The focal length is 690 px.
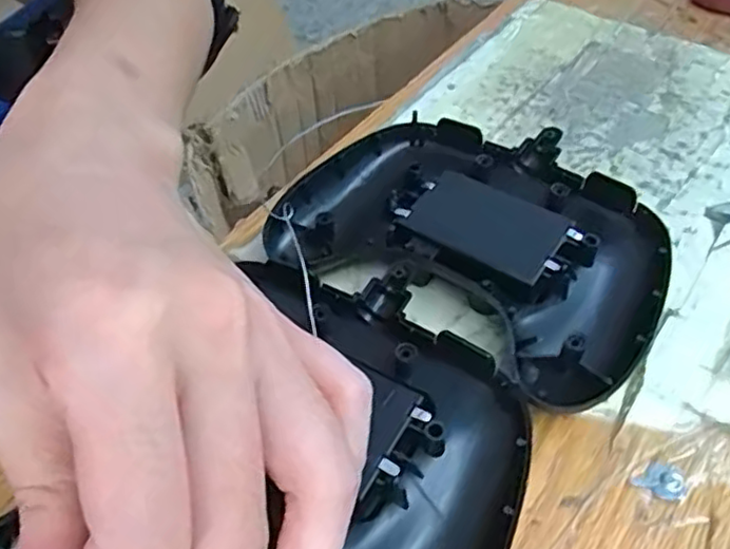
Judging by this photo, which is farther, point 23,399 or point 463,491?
point 463,491

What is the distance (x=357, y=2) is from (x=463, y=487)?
1.839 meters

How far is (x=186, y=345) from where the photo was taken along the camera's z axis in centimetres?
13.0

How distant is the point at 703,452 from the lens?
7.57 inches

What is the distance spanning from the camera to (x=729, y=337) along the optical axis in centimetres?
21.6

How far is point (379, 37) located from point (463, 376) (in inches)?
29.58

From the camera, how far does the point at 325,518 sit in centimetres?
13.8

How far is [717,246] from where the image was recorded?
9.56 inches

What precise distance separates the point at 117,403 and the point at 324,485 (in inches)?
1.75

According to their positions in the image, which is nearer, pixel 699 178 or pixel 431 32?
pixel 699 178

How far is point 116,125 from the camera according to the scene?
0.184 m

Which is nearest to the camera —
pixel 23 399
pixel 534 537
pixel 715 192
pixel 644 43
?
pixel 23 399

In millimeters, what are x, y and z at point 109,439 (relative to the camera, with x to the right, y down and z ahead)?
(-44, 28, 118)

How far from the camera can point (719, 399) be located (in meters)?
0.202

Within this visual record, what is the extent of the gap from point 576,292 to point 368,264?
70mm

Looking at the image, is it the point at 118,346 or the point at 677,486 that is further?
the point at 677,486

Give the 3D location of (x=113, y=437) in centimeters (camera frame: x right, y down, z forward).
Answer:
(-4.3, 2.8, 11.8)

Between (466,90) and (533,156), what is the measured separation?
0.222ft

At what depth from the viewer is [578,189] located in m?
0.244

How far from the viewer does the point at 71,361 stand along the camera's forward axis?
0.393 feet

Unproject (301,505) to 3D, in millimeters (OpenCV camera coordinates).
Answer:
(-13, 47, 140)

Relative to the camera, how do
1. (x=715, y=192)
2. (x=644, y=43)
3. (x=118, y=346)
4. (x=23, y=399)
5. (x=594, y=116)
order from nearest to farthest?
1. (x=118, y=346)
2. (x=23, y=399)
3. (x=715, y=192)
4. (x=594, y=116)
5. (x=644, y=43)
